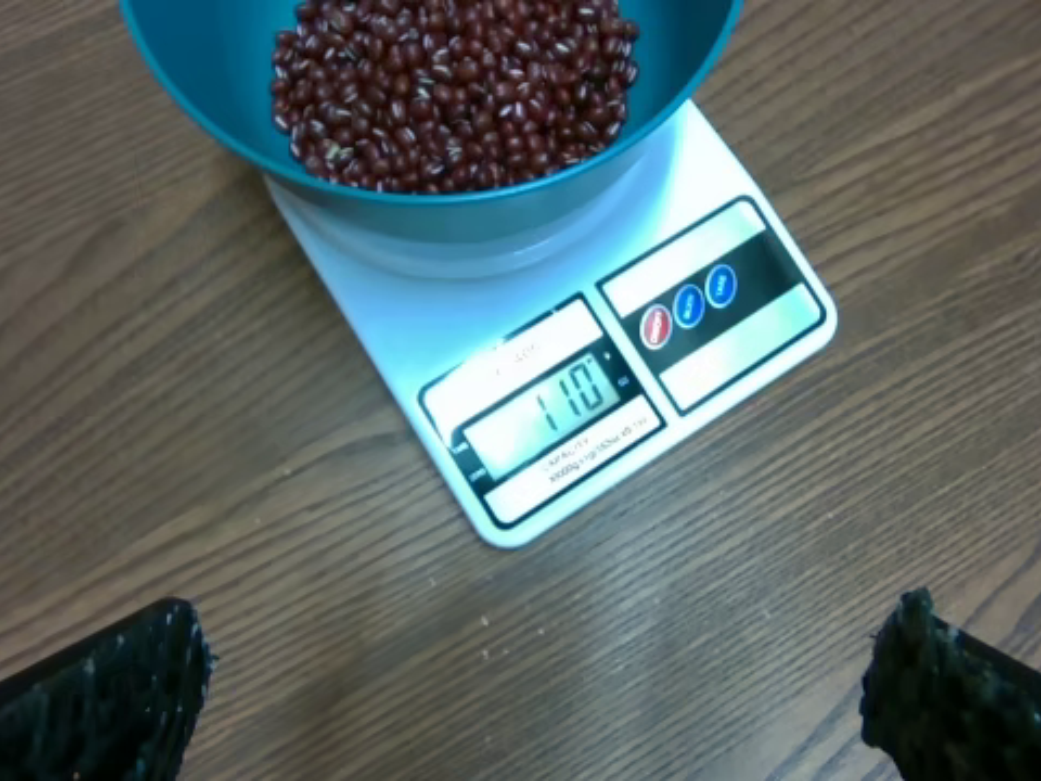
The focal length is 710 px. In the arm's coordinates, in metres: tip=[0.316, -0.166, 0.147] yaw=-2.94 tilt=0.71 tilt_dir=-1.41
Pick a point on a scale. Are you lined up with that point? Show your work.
Scale: pixel (723, 372)
Where the gripper would land if it went straight down: (534, 602)
Error right in the picture ≈ 0.065 m
Error up in the picture ≈ 0.078 m
Picture right, in the arm's axes = (cos(yaw), sin(yaw)) = (cos(-2.94), sin(-2.94)) = (-0.980, -0.200)
Picture up, in the arm's axes = (-sin(yaw), cos(yaw)) = (0.200, -0.980)
Move = error right · picture right + error up · picture up = 0.065 · (-0.980, -0.200) + 0.078 · (0.200, -0.980) = (-0.048, -0.089) m
Target = tip + move = (0.316, -0.166) + (-0.048, -0.089) = (0.268, -0.255) m
Distance to move = √((-0.048)² + (-0.089)²) = 0.101 m
Lined up (within 0.02 m)? 0.101 ≥ 0.02, so no
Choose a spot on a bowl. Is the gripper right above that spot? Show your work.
Bowl: pixel (679, 98)
Where the gripper would land if it went straight down: (534, 602)
Error right in the picture ≈ 0.033 m
Error up in the picture ≈ 0.121 m
Picture right, in the arm's axes = (cos(yaw), sin(yaw)) = (cos(-2.94), sin(-2.94)) = (-0.980, -0.200)
Picture up, in the arm's axes = (-sin(yaw), cos(yaw)) = (0.200, -0.980)
Move = error right · picture right + error up · picture up = 0.033 · (-0.980, -0.200) + 0.121 · (0.200, -0.980) = (-0.008, -0.125) m
Target = tip + move = (0.316, -0.166) + (-0.008, -0.125) = (0.308, -0.291) m
Distance to move = √((-0.008)² + (-0.125)²) = 0.125 m
Lined up (within 0.02 m)? 0.125 ≥ 0.02, so no
